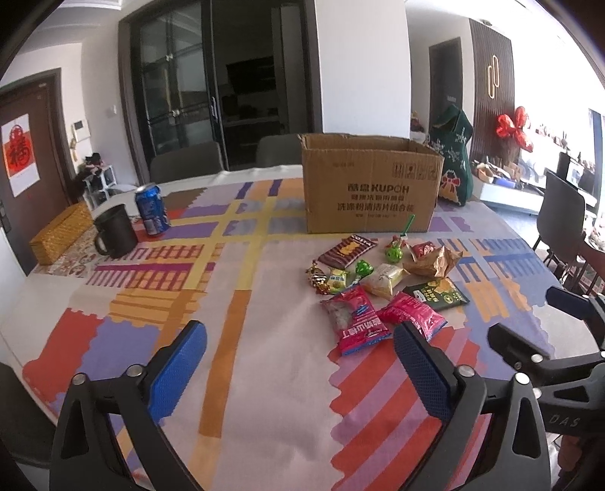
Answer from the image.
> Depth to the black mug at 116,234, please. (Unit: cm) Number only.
37.1
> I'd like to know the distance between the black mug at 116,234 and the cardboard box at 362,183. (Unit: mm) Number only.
482
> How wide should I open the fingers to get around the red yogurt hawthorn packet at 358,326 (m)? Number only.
0.048
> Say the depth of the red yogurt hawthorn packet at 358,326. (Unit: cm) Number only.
22.9
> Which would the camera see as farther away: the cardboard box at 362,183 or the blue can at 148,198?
blue can
